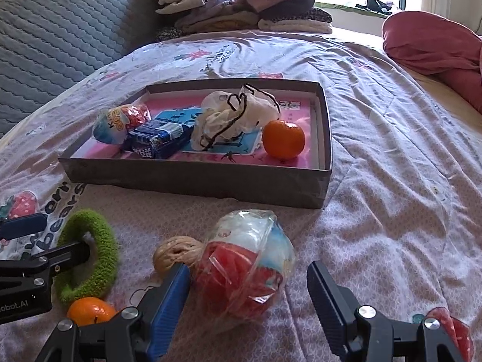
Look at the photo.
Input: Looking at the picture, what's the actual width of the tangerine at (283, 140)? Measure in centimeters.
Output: 4
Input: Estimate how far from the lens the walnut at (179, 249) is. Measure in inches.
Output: 5
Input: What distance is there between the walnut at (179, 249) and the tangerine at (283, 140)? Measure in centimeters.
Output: 13
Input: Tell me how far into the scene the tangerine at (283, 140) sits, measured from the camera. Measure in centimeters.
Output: 20
